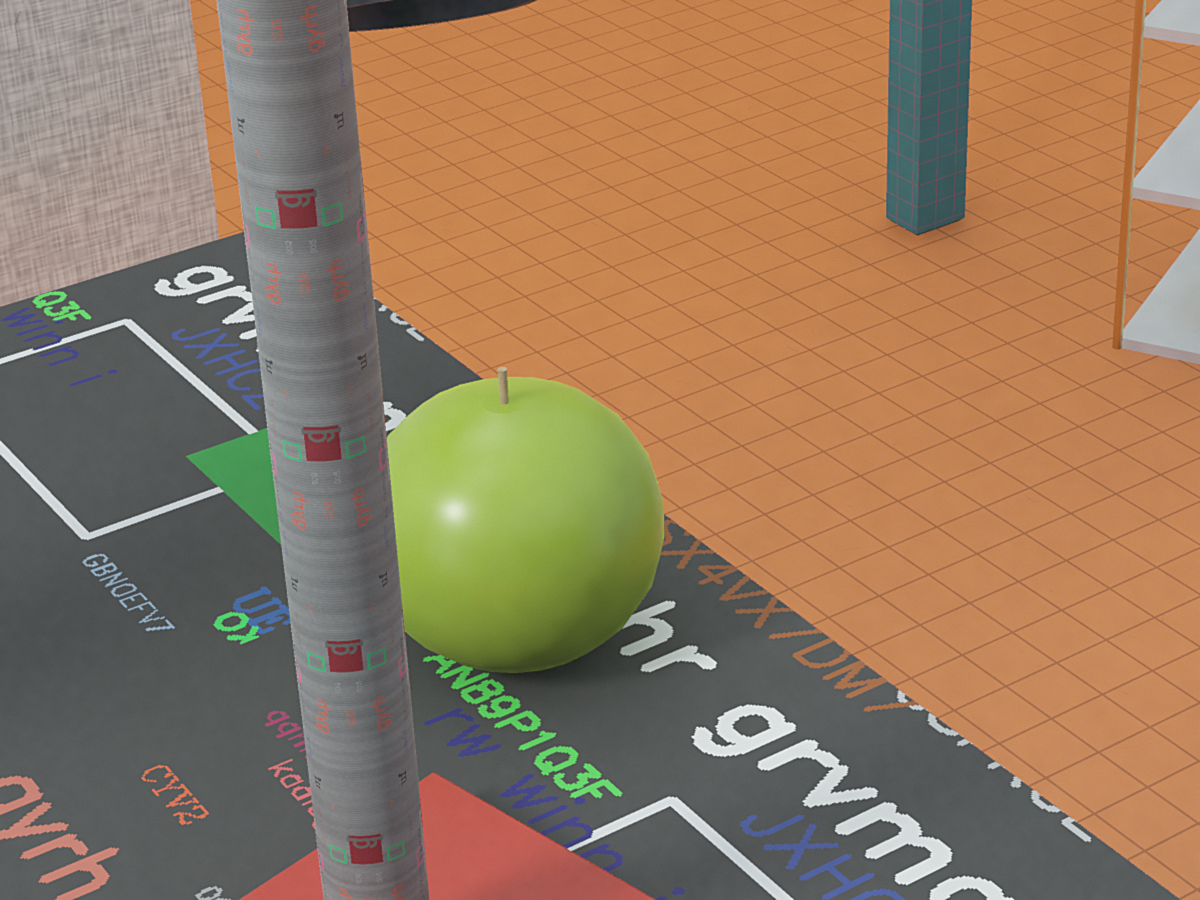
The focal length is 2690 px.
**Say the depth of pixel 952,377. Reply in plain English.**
Maybe 2.278 meters.

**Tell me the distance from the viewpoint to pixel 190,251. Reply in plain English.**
It's about 0.981 meters away.

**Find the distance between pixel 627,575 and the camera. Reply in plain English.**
It's roughly 0.717 meters from the lens.

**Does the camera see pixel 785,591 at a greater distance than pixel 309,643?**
yep

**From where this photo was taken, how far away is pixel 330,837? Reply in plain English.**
Roughly 0.588 meters from the viewpoint.

